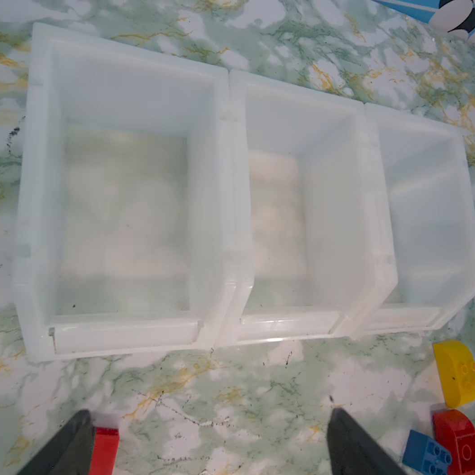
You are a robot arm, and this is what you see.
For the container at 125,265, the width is 12 cm.
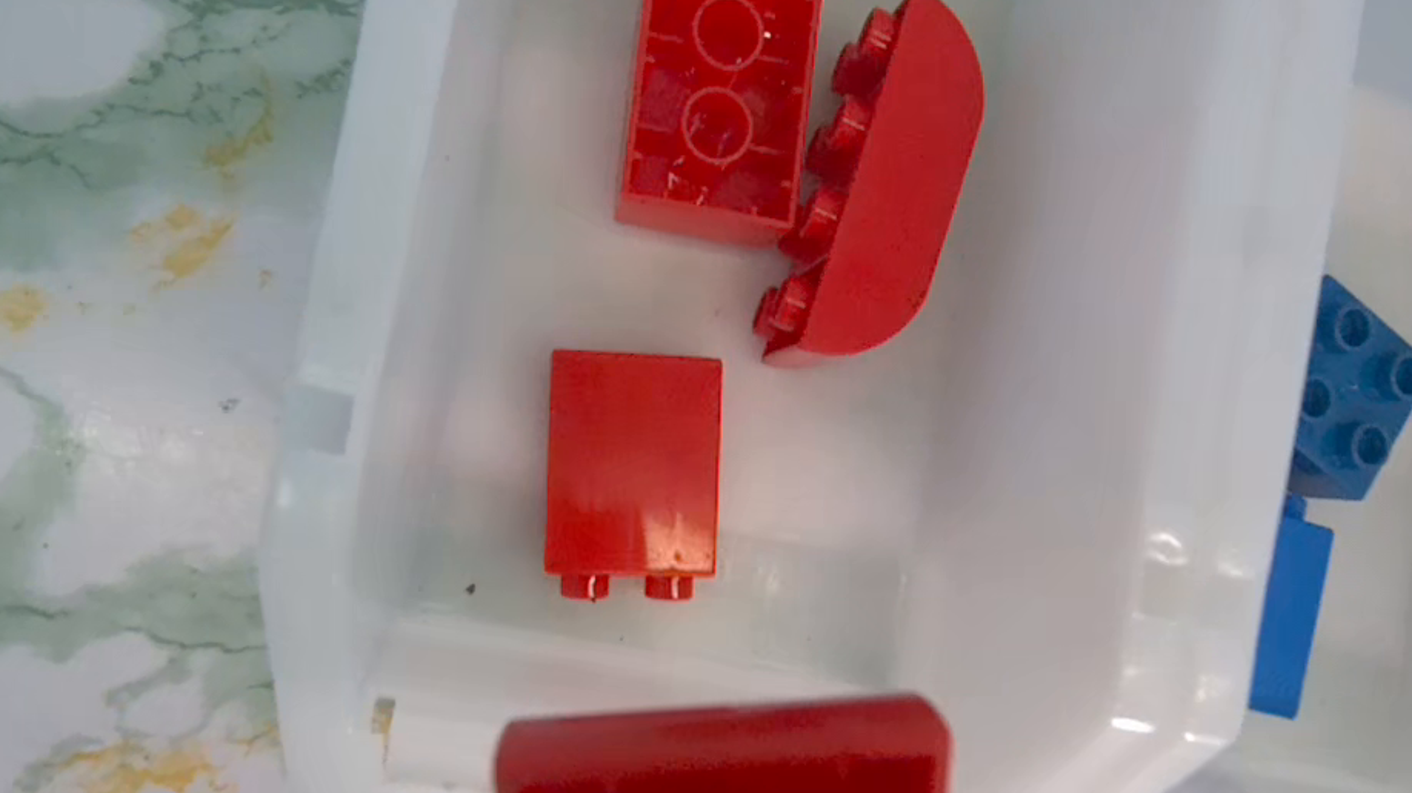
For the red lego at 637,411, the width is 3 cm.
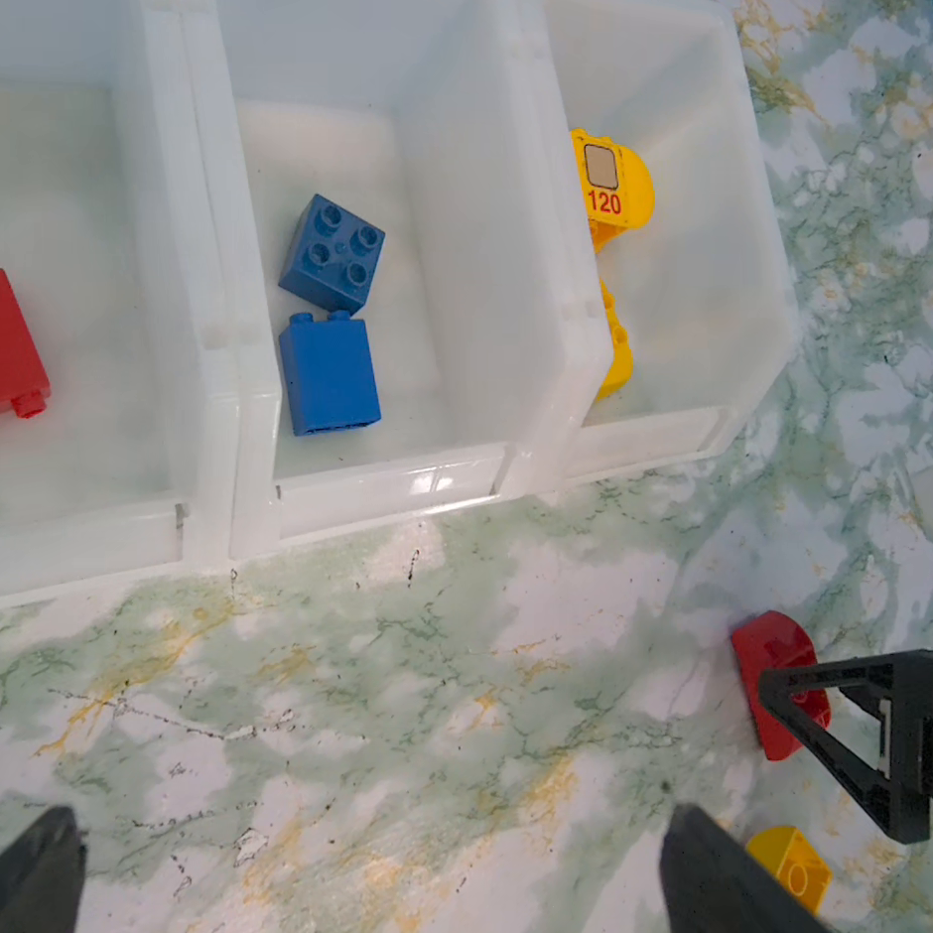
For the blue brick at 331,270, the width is 3 cm.
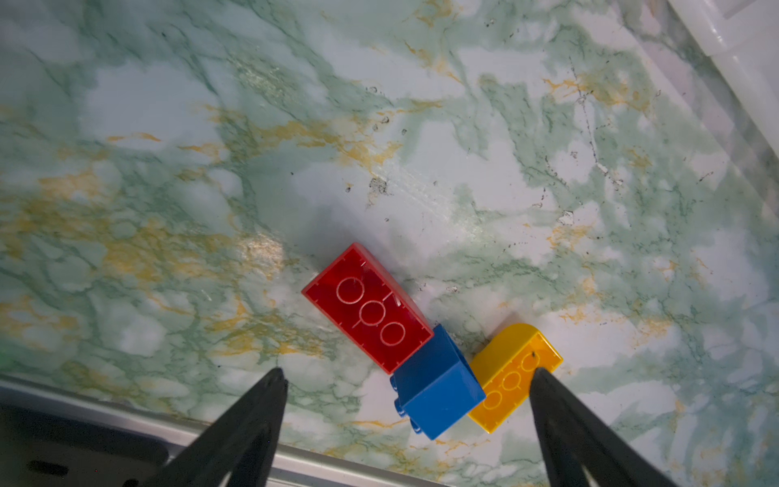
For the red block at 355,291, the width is 3 cm.
